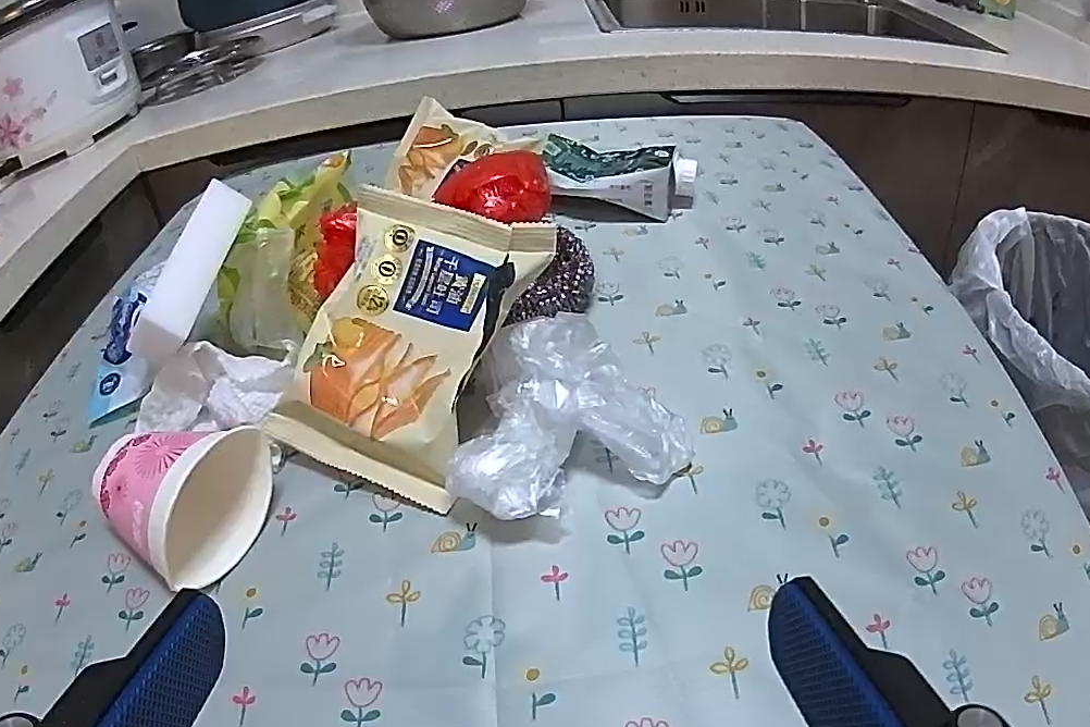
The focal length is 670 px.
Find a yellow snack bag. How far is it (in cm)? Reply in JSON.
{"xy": [388, 355], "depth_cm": 32.4}
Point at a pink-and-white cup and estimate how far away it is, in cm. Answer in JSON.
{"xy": [189, 497], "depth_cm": 29.3}
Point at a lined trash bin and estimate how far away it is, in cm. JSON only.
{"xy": [1029, 275], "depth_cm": 43.5}
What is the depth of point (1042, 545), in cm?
22.2
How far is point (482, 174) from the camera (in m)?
0.34
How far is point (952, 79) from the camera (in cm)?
56.9
